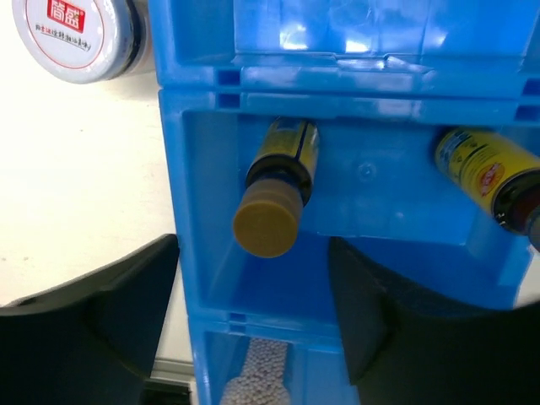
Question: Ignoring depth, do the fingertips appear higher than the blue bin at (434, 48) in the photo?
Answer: no

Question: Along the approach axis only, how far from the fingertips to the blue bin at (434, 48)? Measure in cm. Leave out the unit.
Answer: 15.0

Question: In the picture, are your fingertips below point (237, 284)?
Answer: no

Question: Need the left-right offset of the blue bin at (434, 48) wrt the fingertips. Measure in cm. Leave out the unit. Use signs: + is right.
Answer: +12.4

